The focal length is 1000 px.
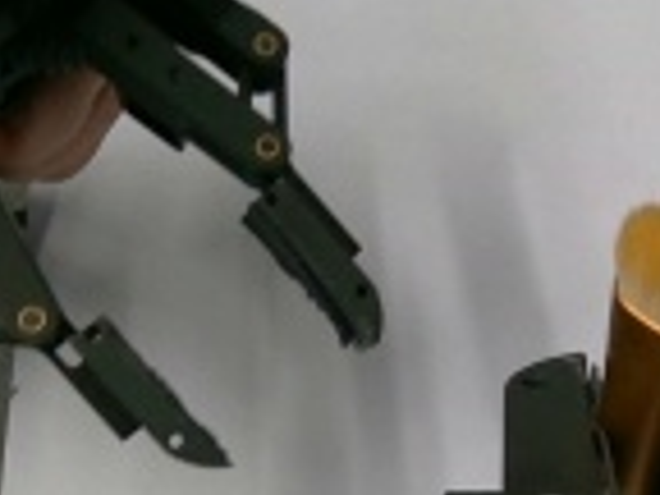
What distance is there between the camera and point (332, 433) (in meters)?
0.297

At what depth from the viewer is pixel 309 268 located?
22.3 centimetres

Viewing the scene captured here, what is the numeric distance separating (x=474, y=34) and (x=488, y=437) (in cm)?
16.6

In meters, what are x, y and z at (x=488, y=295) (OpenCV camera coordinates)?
(0.050, 0.015, 0.306)

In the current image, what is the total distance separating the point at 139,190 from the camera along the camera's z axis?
0.384 metres

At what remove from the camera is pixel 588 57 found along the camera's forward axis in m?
0.351

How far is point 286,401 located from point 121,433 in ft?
0.334

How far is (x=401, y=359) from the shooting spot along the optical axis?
304 millimetres

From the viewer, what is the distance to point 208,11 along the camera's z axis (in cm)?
22.9

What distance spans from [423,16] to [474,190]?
0.292ft

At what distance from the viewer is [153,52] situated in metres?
0.227

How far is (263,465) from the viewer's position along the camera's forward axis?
299mm

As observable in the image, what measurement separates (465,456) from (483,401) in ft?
0.059

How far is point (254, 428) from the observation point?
1.008ft

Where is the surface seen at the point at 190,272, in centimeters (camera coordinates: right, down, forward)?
(-4.5, 1.0, 35.3)

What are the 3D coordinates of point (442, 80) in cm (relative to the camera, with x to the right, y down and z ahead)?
(4.2, -6.0, 36.7)

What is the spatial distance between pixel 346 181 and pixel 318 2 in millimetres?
94
